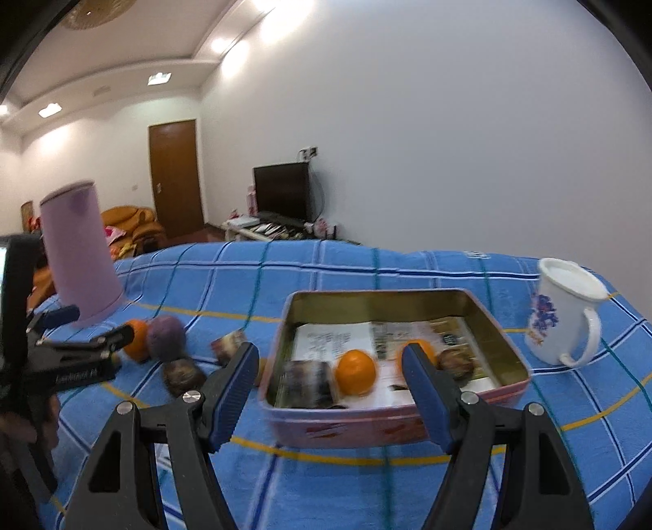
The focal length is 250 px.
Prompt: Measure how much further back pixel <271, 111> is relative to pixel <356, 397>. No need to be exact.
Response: 67 inches.

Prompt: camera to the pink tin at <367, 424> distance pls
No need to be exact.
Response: 5 inches.

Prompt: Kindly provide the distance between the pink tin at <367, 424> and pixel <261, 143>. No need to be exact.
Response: 101 inches.

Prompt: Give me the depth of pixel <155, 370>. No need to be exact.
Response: 8 inches.

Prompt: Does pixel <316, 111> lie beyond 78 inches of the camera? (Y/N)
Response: N.

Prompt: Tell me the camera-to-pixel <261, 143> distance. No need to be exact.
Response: 84 inches.

